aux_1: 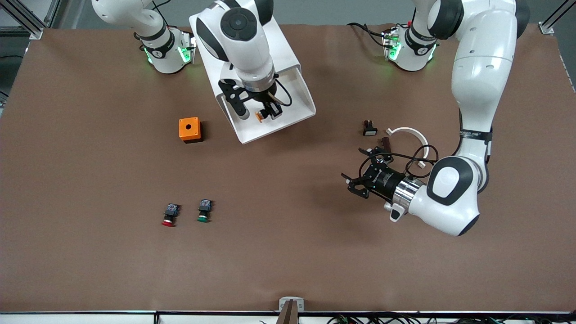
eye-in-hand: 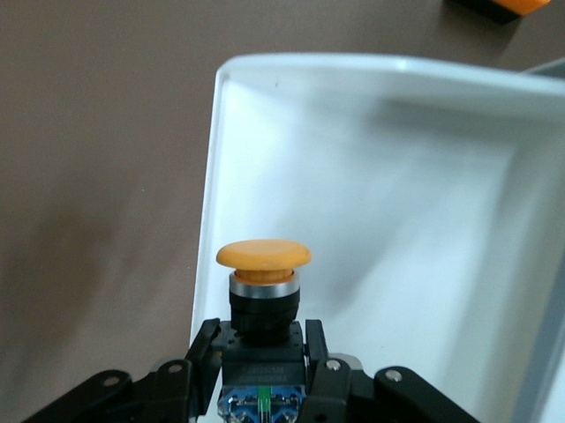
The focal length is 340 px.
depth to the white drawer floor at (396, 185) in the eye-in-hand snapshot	14.8 centimeters
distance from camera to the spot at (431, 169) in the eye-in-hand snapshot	14.9 centimeters
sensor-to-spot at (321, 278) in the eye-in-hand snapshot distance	19.9 centimeters
